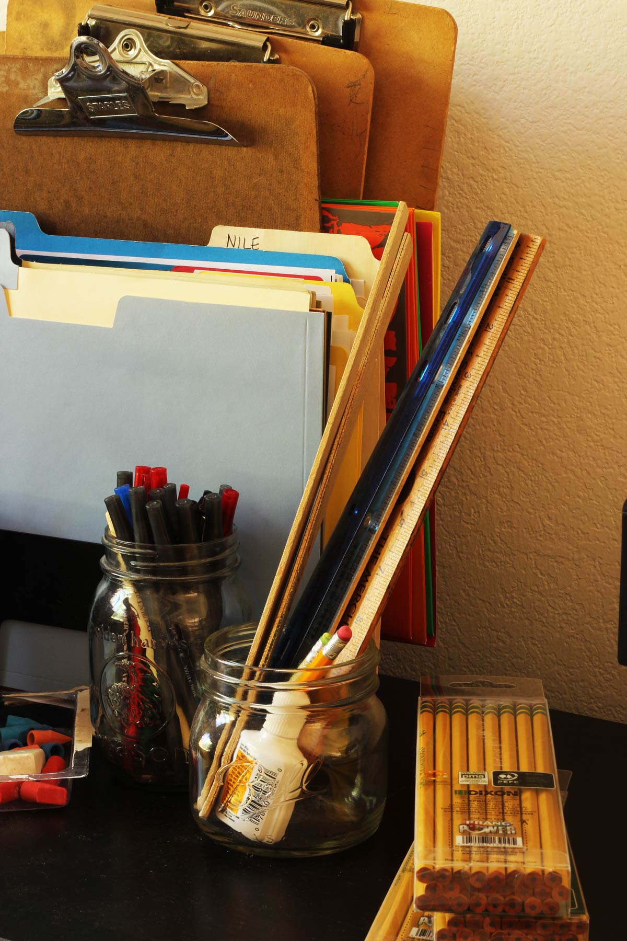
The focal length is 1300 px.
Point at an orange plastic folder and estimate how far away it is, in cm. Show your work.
Pixel: (397, 370)
Edges: (375, 204), (420, 641)
Apparent size = sqrt((420 - 375)^2 + (641 - 204)^2) = 439 px
Real size: about 25.2 cm
Depth = focal length * real size / apparent size = 1300 * 25.2 / 439 = 74.6 cm
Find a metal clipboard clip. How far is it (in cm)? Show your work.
Pixel: (109, 103)
Edges: (21, 111), (237, 141)
Apparent size = sqrt((237 - 21)^2 + (141 - 111)^2) = 218 px
Real size: about 12.8 cm
Depth = focal length * real size / apparent size = 1300 * 12.8 / 218 = 76.3 cm
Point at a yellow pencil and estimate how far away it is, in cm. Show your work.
Pixel: (510, 798)
Edges: (500, 909), (508, 702)
Apparent size = sqrt((508 - 500)^2 + (909 - 702)^2) = 207 px
Real size: about 8.9 cm
Depth = focal length * real size / apparent size = 1300 * 8.9 / 207 = 55.9 cm
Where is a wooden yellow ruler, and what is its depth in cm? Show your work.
Pixel: (437, 450)
Edges: (339, 661), (535, 235)
Apparent size = sqrt((535 - 339)^2 + (661 - 235)^2) = 469 px
Real size: about 21.2 cm
Depth = focal length * real size / apparent size = 1300 * 21.2 / 469 = 58.8 cm
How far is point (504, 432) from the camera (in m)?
0.831
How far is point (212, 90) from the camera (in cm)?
75.5
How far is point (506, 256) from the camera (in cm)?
58.5
